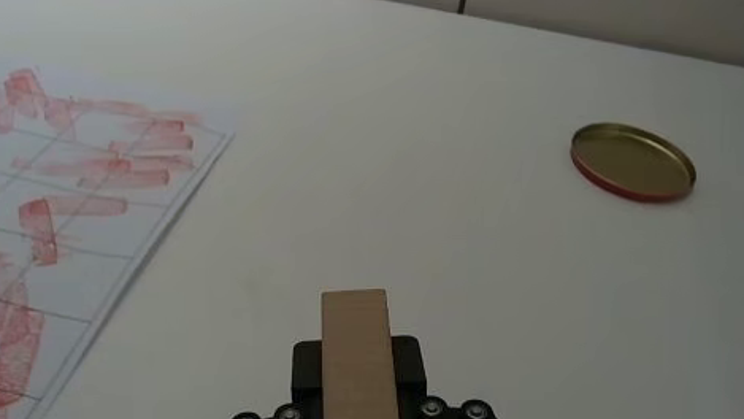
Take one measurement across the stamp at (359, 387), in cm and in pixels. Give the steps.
Real span ~ 1.8 cm
Edges: (322, 390), (397, 386)
Span in the image = sqrt((397 - 322)**2 + (390 - 386)**2) = 75 px
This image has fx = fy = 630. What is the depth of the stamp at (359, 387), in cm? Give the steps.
Distance = focal length * real span / span in the image = 630 * 1.8 / 75 = 15.1 cm
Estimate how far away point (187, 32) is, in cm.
40.6
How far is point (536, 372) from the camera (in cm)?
23.1
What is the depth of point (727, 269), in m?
0.282
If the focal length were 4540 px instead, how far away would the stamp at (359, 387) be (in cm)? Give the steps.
Distance = focal length * real span / span in the image = 4540 * 1.8 / 75 = 109.0 cm
